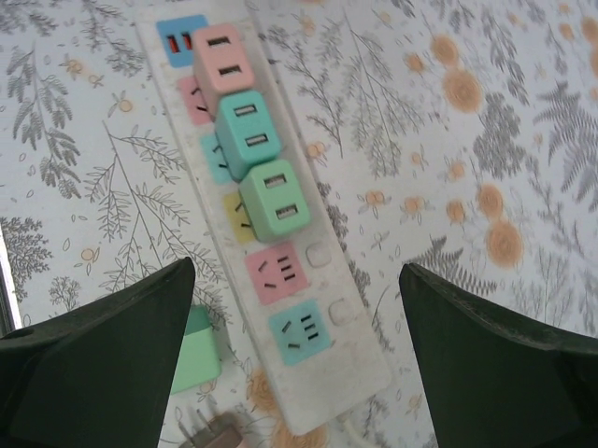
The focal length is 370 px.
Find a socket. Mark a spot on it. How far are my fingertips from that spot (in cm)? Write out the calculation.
Where the fingertips would meet: at (296, 269), depth ≈ 14.9 cm
Socket: at (277, 274), depth ≈ 24.1 cm
Forward = object depth - fingertip depth = 24.1 - 14.9 = 9.2 cm
Right of the fingertips ≈ -1.4 cm
Down from the fingertips ≈ 1.5 cm
Total distance = sqrt(forward^2 + right^2 + down^2) = sqrt(9.2^2 + (-1.4)^2 + 1.5^2) = 9.4 cm
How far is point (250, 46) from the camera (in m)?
0.259
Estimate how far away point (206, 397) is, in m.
0.246
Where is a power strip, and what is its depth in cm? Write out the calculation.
Pixel: (308, 321)
Opposite edges: (209, 227), (316, 185)
Size in the image = sqrt((316 - 209)^2 + (227 - 185)^2) = 115 px
True size ≈ 7.8 cm
Distance = focal length * true size / size in the image = 370 * 7.8 / 115 = 25.1 cm
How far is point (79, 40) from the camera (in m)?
0.258
